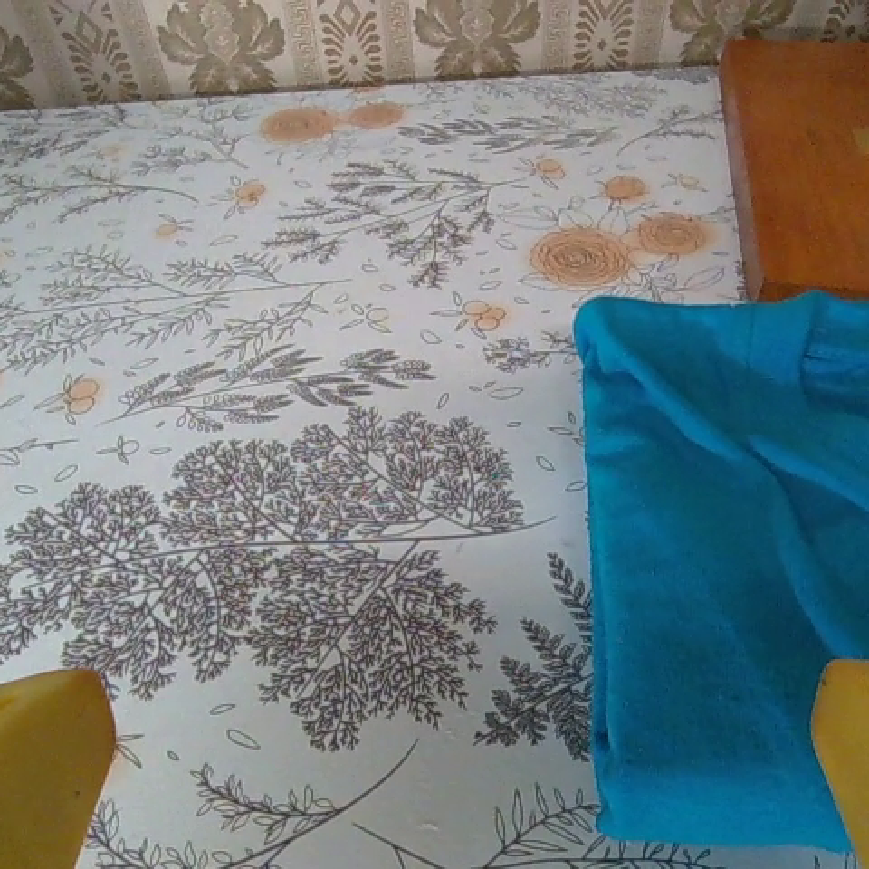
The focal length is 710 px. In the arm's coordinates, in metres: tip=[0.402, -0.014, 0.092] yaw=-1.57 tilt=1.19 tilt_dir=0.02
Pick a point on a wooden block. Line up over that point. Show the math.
Wooden block: pixel (830, 163)
Where the gripper would land: (478, 847)
Error right in the image ~ 0.156 m
Error up in the image ~ 0.244 m
Image right, in the arm's axes = (cos(yaw), sin(yaw)) = (cos(-1.57), sin(-1.57)) = (0.001, -1.000)
Image up, in the arm's axes = (-sin(yaw), cos(yaw)) = (1.000, 0.001)
Move = error right * image right + error up * image up = 0.156 * (0.001, -1.000) + 0.244 * (1.000, 0.001) = (0.244, -0.156) m
New position = tip + move = (0.402, -0.014) + (0.244, -0.156) = (0.646, -0.170) m
Distance to move = sqrt(0.244**2 + (-0.156)**2) = 0.290 m
Lined up to begin with (within 0.02 m)? 0.290 >= 0.02, so no
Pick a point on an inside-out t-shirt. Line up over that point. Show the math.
Inside-out t-shirt: pixel (775, 525)
Where the gripper would land: (478, 847)
Error right in the image ~ 0.071 m
Error up in the image ~ 0.056 m
Image right, in the arm's axes = (cos(yaw), sin(yaw)) = (cos(-1.57), sin(-1.57)) = (0.001, -1.000)
Image up, in the arm's axes = (-sin(yaw), cos(yaw)) = (1.000, 0.001)
Move = error right * image right + error up * image up = 0.071 * (0.001, -1.000) + 0.056 * (1.000, 0.001) = (0.056, -0.071) m
New position = tip + move = (0.402, -0.014) + (0.056, -0.071) = (0.458, -0.085) m
Distance to move = sqrt(0.056**2 + (-0.071)**2) = 0.090 m
Lined up to begin with (within 0.02 m)? 0.090 >= 0.02, so no
